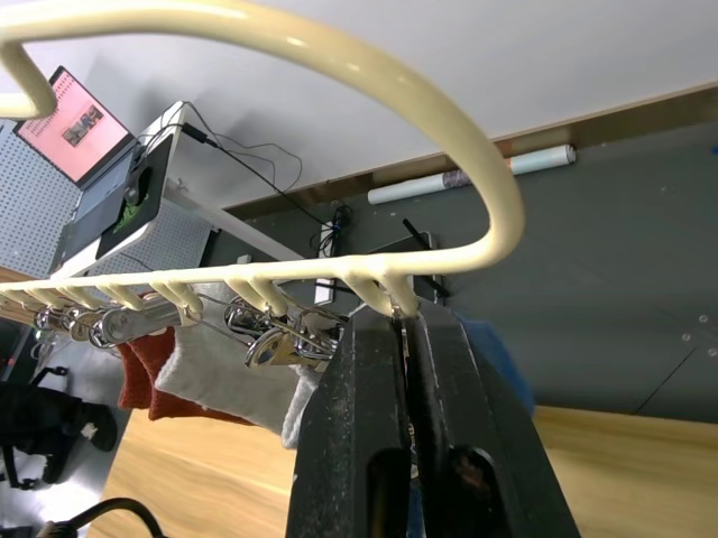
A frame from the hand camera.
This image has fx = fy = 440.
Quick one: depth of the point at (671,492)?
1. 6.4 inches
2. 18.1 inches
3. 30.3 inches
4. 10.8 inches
4
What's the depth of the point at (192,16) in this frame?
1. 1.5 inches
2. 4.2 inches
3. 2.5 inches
3
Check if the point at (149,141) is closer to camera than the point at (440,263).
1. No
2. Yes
1
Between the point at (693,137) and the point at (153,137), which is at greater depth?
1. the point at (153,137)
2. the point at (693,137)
1
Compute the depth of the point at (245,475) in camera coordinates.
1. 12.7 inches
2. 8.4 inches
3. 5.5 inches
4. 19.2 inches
4
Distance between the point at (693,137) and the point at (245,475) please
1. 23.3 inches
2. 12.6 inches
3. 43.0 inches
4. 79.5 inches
3
